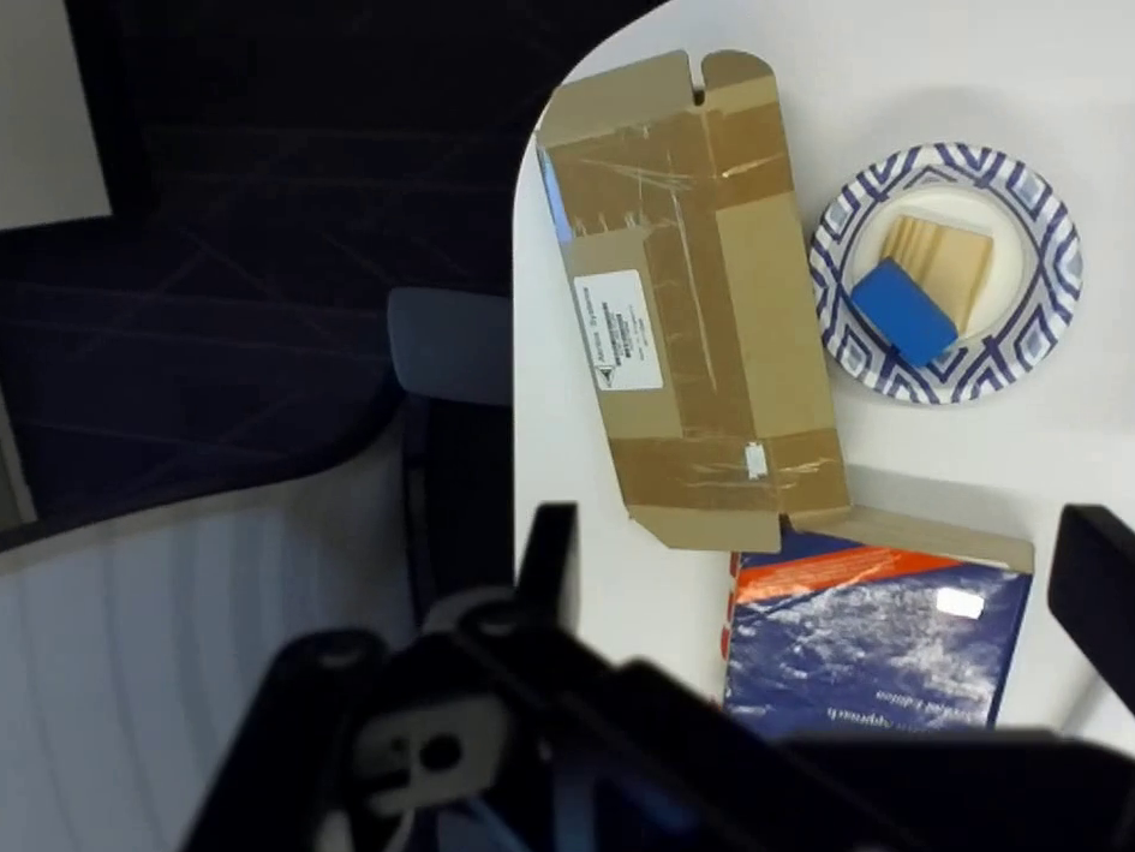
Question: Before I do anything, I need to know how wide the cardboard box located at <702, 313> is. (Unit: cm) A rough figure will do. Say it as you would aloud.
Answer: Fifteen centimetres

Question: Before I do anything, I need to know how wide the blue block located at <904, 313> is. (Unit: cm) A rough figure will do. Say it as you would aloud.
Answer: Three centimetres

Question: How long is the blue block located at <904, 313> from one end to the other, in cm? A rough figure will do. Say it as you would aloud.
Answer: Six centimetres

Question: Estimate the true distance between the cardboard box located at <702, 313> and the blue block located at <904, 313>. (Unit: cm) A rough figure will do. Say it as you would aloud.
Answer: Twelve centimetres

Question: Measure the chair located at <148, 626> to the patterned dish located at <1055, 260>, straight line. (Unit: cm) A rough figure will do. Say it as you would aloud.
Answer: Sixty-six centimetres

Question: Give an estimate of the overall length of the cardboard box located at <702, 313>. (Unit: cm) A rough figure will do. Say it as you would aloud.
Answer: Thirty centimetres

